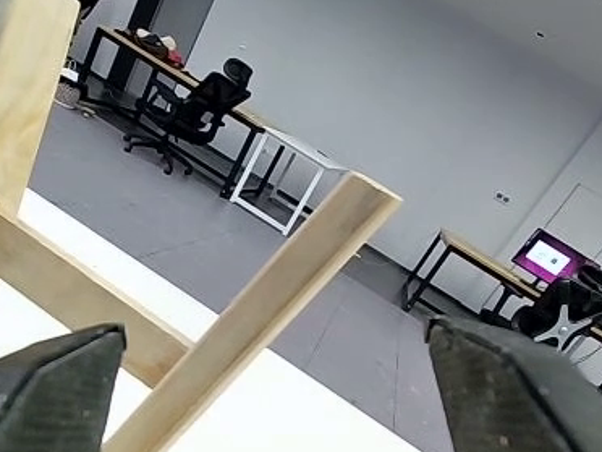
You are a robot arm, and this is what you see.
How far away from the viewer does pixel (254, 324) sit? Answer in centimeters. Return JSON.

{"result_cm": 16.4}

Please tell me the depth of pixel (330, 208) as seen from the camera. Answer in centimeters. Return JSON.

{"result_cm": 15.7}

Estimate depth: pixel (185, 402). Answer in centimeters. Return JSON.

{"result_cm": 17.2}

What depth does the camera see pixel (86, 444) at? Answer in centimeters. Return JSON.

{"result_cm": 8.1}

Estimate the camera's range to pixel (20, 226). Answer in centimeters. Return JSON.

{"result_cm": 19.6}

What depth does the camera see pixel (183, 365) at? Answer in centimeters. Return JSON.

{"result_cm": 17.3}

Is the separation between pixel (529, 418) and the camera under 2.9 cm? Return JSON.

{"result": false}

